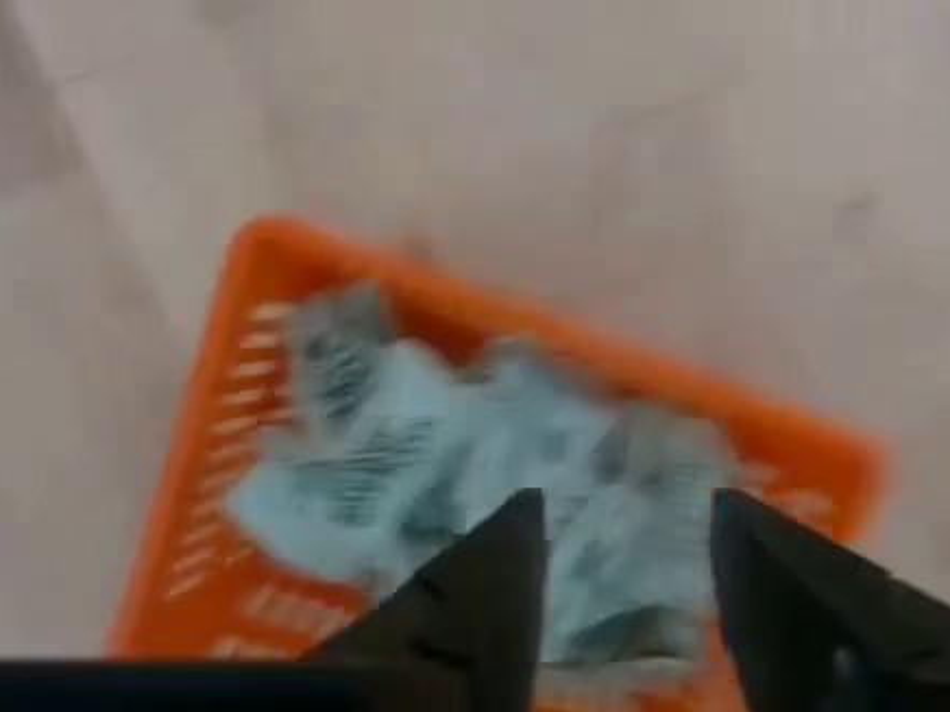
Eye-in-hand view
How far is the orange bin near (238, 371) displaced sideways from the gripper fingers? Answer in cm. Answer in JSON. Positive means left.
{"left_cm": 8.5}

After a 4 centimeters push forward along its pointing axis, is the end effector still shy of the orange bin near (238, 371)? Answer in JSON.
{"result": true}

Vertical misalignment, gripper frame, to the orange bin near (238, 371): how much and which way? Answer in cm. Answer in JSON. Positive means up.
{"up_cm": 0.3}

